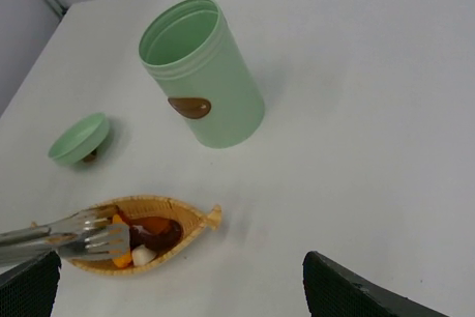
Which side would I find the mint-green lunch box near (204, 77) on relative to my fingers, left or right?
Right
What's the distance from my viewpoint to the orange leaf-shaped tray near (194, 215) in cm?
46 centimeters
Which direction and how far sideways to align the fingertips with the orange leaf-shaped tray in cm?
Right: 1 centimeter
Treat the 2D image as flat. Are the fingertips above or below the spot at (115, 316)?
Above
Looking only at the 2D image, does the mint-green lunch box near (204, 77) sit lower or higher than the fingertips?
Higher
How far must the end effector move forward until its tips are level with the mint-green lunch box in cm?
31 centimeters
